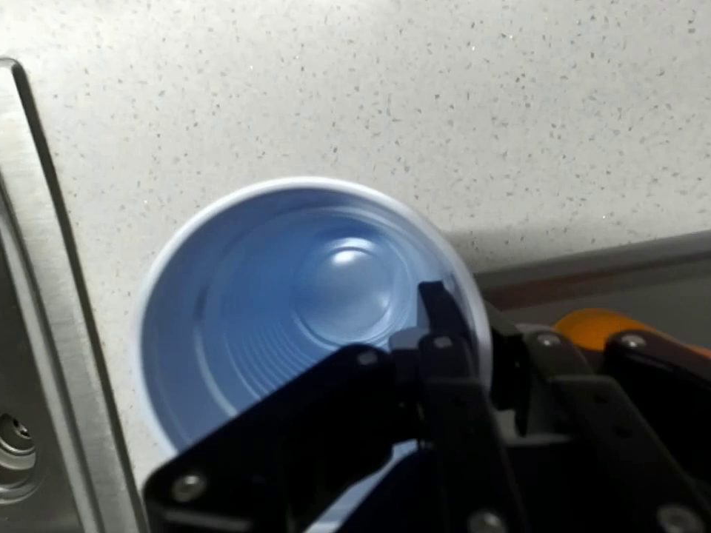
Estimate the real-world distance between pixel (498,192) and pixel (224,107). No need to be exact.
Roughly 16 cm in a straight line.
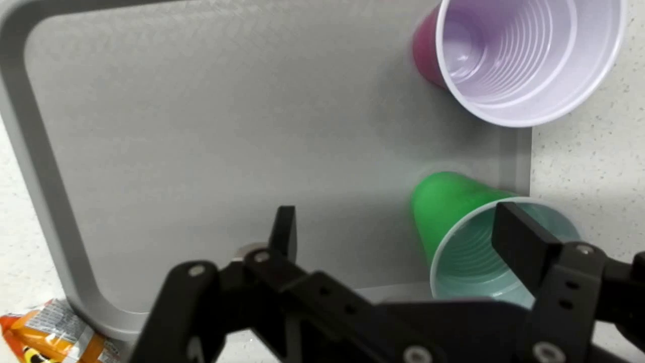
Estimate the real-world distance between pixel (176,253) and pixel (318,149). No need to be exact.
Roughly 16 cm in a straight line.
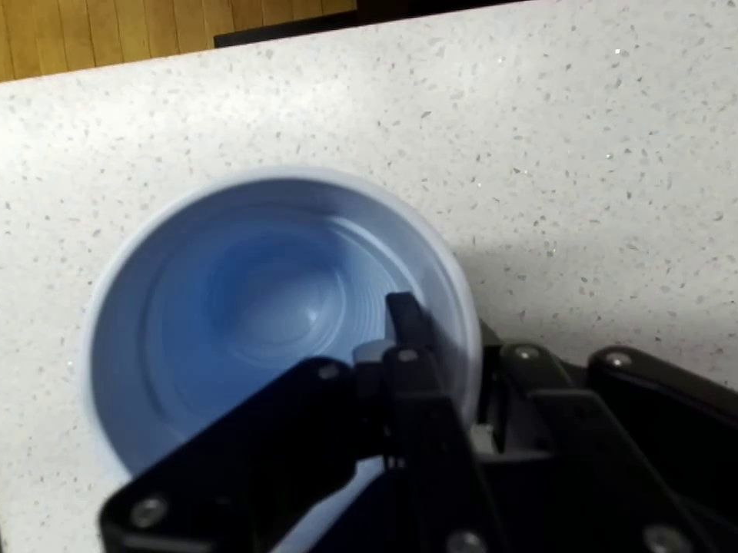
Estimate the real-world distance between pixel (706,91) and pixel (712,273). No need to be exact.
Roughly 7 cm in a straight line.
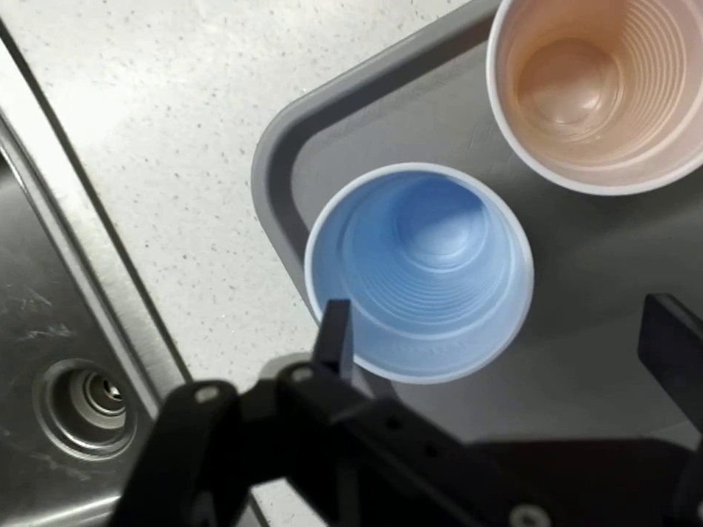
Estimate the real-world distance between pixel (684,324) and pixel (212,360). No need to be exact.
Roughly 32 cm in a straight line.
